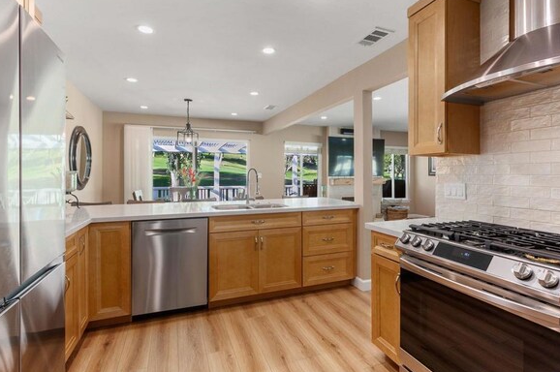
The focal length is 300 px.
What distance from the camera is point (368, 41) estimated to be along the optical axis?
274 centimetres

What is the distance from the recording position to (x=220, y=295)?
9.24 feet

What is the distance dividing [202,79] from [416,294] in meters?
3.52

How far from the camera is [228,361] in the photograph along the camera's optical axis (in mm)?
2045

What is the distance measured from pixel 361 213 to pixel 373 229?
51.2 inches

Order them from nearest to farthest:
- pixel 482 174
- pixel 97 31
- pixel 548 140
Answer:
pixel 548 140 < pixel 482 174 < pixel 97 31

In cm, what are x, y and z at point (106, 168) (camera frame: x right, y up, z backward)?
(-351, 37, -613)

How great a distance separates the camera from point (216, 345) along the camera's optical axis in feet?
7.37

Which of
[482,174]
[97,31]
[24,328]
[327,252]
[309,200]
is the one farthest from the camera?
[309,200]

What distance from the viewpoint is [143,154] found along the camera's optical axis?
20.4 feet

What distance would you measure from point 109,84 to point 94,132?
1606mm

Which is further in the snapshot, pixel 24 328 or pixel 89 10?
pixel 89 10

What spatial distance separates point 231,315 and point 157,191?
4.99 meters

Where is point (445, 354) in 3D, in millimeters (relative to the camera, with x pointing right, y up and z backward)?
(789, -801, -1436)

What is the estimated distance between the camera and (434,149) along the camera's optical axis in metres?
1.91

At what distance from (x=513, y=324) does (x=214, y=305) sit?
7.75 feet

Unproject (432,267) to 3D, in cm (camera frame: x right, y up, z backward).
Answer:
(75, -40, -147)

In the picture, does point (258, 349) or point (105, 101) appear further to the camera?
point (105, 101)

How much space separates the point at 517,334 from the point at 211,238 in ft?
7.39

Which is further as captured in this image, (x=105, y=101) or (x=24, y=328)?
(x=105, y=101)

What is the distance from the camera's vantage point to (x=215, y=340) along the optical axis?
2312 mm

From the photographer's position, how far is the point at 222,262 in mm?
2826

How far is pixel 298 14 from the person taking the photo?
2276 mm
